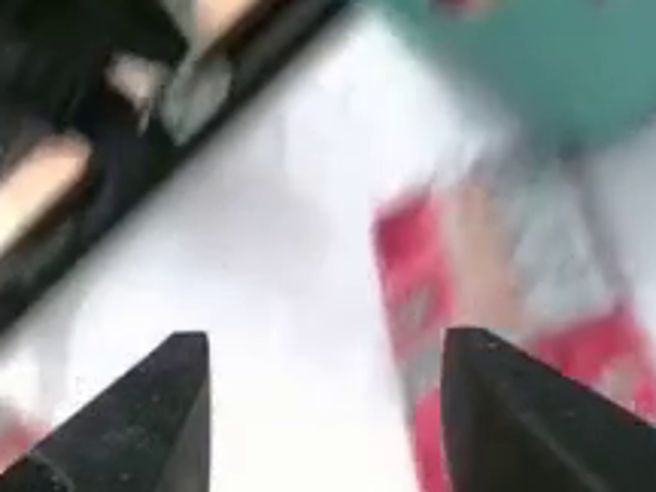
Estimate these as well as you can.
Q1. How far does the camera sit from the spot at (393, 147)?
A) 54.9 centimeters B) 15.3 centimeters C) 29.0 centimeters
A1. A

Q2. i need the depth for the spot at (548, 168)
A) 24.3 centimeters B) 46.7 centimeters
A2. B

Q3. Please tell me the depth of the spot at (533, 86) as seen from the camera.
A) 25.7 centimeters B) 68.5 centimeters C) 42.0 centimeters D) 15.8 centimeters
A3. C

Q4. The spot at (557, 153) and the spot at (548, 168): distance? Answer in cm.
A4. 0.9 centimeters

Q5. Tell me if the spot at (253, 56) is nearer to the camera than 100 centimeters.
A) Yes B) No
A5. A

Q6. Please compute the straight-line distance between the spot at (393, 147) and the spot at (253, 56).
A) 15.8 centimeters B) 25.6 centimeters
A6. A

